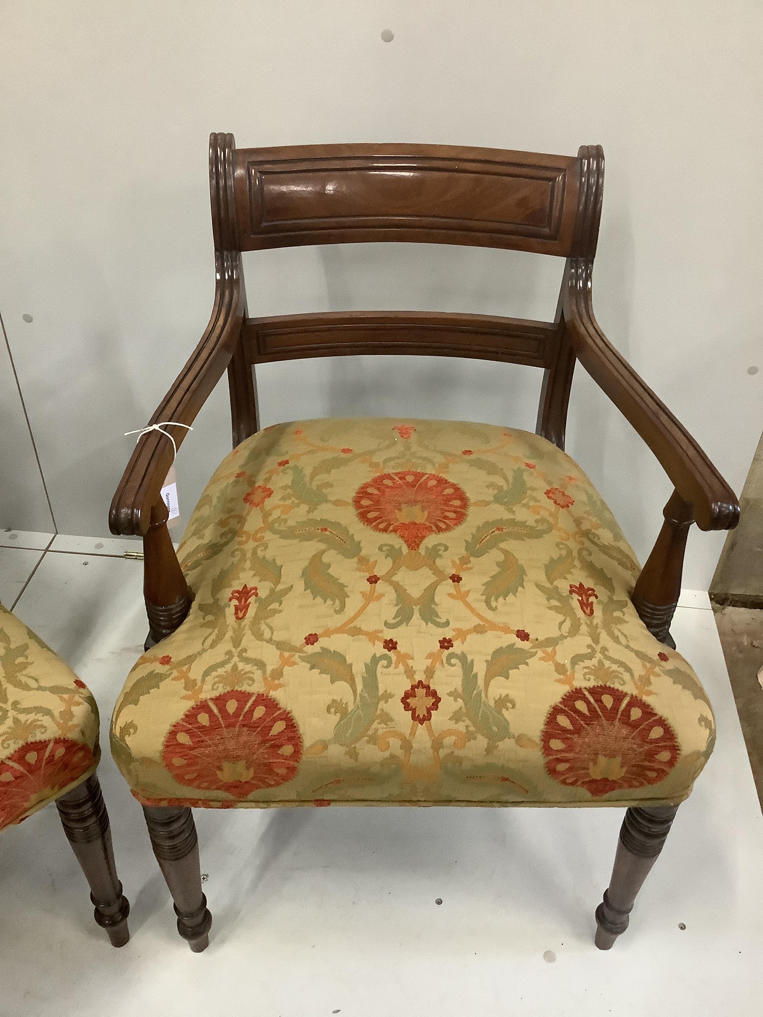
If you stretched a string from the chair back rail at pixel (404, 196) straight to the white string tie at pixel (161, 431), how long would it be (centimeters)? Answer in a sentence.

My estimate is 41cm.

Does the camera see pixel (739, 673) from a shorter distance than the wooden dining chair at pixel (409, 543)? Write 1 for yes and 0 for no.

0

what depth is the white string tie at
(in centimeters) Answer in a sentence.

I'd estimate 108cm.

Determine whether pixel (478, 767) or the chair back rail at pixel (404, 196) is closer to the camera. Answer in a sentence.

The closer one is pixel (478, 767).

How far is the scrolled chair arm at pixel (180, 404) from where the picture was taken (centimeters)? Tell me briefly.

Around 112cm.

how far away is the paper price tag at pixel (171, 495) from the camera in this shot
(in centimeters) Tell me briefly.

Roughly 123cm from the viewpoint.

